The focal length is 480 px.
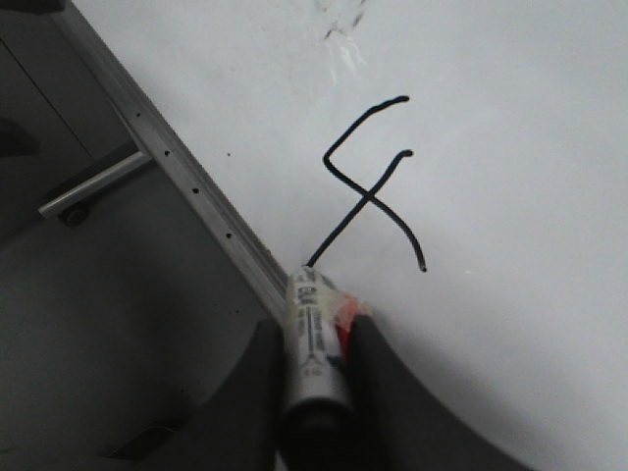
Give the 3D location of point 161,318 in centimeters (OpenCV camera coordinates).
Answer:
(-34.3, 20.4, 105.7)

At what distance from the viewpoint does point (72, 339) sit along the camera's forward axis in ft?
3.538

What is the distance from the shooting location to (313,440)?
0.087 metres

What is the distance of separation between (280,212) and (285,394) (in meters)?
0.132

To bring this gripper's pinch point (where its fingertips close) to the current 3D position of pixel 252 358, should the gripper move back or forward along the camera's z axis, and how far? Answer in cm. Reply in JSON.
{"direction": "back", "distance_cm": 2.4}

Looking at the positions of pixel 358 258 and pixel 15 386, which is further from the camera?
pixel 15 386

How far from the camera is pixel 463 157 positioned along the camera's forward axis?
6.62 inches

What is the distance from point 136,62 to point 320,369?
0.236 metres

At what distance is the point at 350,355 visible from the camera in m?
0.099

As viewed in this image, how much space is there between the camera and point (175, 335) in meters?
1.038

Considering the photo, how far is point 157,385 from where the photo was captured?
1.025m

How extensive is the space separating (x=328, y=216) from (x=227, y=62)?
93 mm

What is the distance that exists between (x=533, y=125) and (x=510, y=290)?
0.055 metres

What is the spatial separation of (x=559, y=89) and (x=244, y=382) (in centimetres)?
12.9

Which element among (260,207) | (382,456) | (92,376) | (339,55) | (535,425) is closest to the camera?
(382,456)

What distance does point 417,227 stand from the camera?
0.180m

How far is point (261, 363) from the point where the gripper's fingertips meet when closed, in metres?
0.030

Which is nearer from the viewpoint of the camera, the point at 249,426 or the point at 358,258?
the point at 249,426

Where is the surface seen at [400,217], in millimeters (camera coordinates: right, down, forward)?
(32, -3, 183)

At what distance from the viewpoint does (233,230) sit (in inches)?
9.21

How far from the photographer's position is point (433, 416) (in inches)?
2.91

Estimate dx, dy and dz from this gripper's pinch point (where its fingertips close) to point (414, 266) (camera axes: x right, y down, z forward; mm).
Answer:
(36, -16, 64)

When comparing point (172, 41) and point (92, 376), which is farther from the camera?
point (92, 376)

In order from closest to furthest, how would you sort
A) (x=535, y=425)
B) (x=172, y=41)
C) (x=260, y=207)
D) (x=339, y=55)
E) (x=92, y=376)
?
(x=535, y=425)
(x=339, y=55)
(x=260, y=207)
(x=172, y=41)
(x=92, y=376)

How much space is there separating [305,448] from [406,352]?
0.105 m

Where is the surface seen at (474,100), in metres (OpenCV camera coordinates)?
(0.053, -0.043, 0.165)

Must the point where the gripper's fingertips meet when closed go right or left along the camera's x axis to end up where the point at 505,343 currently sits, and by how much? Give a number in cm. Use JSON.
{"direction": "right", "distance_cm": 6.3}
